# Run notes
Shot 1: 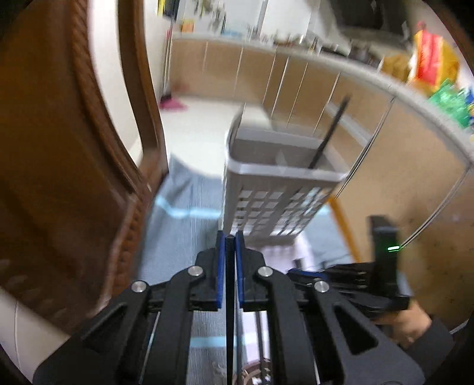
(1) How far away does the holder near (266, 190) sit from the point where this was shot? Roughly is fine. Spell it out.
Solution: Eighteen centimetres
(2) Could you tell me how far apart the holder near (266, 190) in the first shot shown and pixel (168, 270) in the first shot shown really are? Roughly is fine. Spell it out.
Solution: Seventeen centimetres
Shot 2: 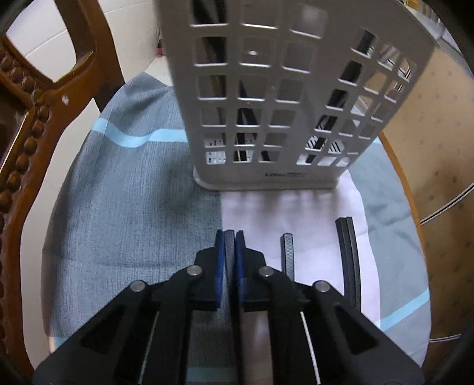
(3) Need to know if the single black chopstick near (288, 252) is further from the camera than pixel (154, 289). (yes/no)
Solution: Yes
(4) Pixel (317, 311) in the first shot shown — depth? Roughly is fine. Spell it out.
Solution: Five centimetres
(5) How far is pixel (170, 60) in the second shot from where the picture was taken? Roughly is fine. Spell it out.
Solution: Five centimetres
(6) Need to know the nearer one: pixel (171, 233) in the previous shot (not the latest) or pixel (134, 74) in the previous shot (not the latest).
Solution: Pixel (134, 74) in the previous shot (not the latest)
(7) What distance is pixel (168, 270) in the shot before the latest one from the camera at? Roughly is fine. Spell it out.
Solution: Twenty-three centimetres
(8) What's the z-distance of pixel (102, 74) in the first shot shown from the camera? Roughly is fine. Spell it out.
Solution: Fifty-three centimetres
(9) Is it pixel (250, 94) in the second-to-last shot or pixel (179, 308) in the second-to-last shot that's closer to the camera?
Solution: Pixel (179, 308) in the second-to-last shot
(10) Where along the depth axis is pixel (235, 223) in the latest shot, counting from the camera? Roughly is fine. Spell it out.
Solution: Thirteen centimetres
